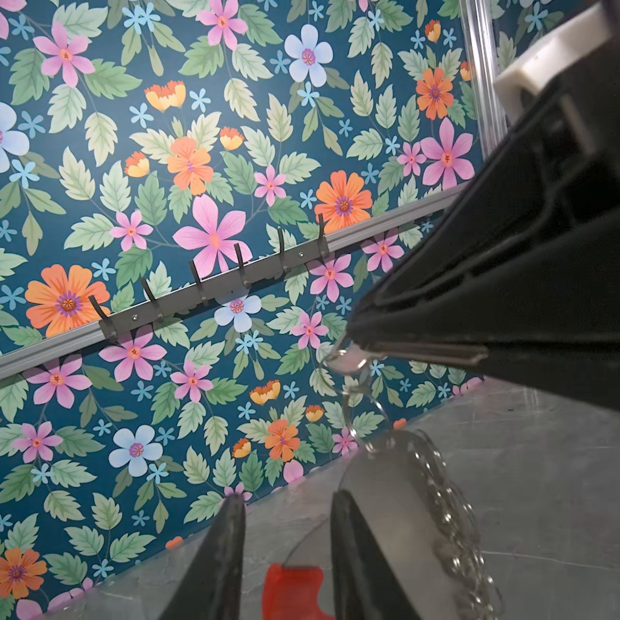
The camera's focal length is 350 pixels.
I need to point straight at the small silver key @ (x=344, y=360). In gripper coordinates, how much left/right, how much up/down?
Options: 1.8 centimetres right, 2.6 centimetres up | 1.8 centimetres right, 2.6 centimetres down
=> 1.8 centimetres right, 2.6 centimetres up
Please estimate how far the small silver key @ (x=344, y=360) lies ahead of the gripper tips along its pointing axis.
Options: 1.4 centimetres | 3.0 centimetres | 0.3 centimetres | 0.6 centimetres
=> 3.0 centimetres
